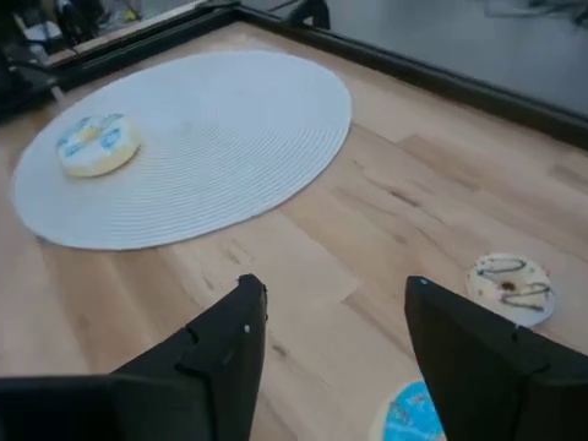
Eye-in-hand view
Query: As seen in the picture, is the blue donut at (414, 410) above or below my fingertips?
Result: Below
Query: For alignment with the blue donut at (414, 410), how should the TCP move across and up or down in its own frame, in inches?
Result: right: 1.6; down: 3.5
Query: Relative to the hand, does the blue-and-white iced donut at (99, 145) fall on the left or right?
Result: left
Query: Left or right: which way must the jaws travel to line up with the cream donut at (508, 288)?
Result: right
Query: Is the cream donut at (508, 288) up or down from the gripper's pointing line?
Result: down
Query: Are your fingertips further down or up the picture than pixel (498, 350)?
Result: Up
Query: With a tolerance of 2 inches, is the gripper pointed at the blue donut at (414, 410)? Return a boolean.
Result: False
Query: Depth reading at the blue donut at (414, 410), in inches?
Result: 7.1
